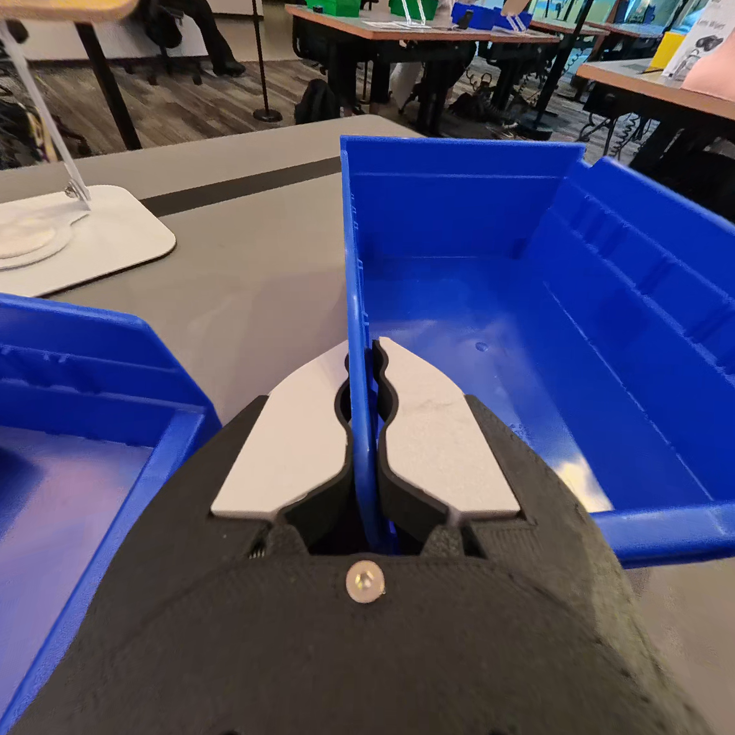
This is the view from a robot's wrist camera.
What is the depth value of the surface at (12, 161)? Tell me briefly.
Looks like 5.3 feet.
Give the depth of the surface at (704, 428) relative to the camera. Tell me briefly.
0.6 feet from the camera.
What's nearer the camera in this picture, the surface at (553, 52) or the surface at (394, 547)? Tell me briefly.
Pretty sure it's the surface at (394, 547).
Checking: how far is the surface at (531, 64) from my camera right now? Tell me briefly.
Maybe 9.8 feet.
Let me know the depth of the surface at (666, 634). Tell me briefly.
Roughly 0.5 feet from the viewpoint.
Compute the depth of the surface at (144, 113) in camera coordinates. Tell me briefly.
Maybe 7.9 feet.
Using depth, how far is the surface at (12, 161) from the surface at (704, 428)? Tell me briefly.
~9.0 feet
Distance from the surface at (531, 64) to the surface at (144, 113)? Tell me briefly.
Close to 11.6 feet.
